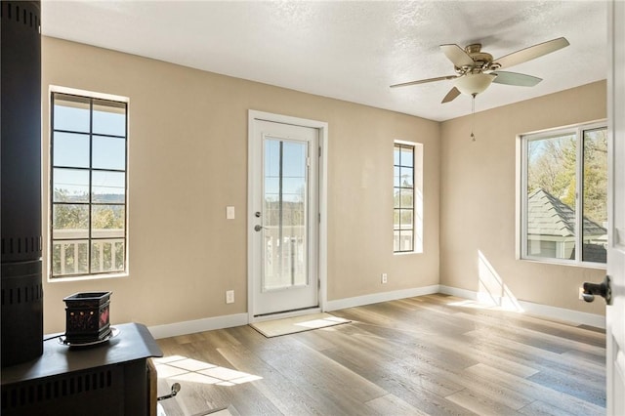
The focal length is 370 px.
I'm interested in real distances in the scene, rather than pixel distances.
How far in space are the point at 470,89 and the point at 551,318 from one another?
2865 millimetres

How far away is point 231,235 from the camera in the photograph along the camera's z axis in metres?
3.77

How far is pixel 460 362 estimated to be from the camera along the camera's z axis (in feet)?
9.64

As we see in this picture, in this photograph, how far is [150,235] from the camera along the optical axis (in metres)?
3.34

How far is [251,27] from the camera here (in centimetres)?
274

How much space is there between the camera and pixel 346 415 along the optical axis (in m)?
2.15

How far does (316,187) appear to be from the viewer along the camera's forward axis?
4441 mm

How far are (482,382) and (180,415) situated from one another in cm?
203

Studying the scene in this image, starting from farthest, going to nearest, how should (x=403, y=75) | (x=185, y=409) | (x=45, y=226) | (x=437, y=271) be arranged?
(x=437, y=271), (x=403, y=75), (x=45, y=226), (x=185, y=409)

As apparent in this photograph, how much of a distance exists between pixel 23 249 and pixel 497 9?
2.92 m

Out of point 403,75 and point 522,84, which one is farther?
point 403,75

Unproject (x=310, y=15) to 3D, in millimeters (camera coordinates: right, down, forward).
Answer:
(-17, -1343, 2557)

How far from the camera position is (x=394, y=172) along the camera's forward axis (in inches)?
204

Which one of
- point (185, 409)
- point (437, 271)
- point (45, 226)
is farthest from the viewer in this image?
point (437, 271)

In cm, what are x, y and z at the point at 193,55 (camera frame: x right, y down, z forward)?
(-105, -135, 326)

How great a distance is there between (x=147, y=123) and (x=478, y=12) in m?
2.80

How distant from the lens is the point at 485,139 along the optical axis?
4.95 metres

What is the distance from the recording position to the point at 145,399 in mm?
1333

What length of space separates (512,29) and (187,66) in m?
2.79

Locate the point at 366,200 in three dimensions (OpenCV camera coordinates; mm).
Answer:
(712, -96, 4824)

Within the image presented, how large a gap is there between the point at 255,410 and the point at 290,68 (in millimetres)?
2887

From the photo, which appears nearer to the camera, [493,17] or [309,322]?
[493,17]

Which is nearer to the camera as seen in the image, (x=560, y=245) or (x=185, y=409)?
(x=185, y=409)
